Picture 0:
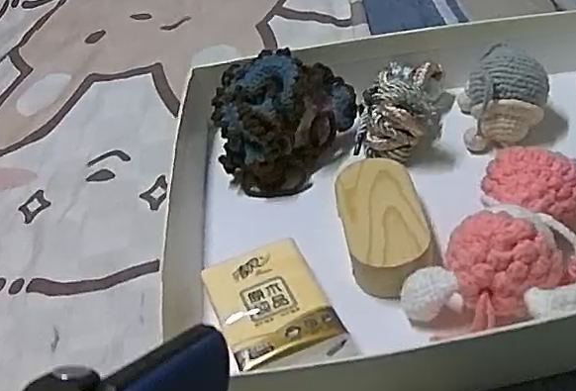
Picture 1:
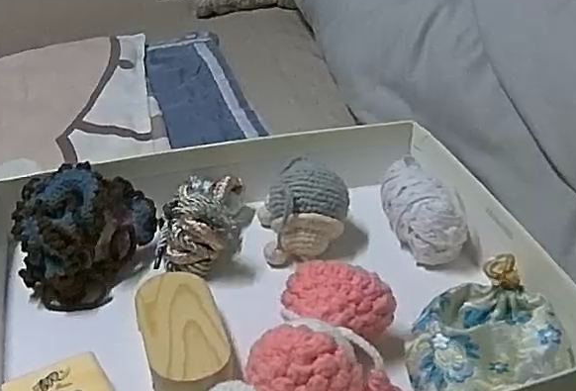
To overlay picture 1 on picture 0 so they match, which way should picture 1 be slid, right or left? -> Right.
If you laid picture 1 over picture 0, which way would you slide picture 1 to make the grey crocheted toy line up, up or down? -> Up.
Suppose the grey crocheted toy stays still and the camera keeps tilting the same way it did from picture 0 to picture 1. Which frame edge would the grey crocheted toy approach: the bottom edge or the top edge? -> The bottom edge.
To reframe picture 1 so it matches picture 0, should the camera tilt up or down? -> Down.
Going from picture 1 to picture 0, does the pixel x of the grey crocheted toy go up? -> Yes.
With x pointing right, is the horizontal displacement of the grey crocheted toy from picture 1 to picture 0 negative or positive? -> Positive.
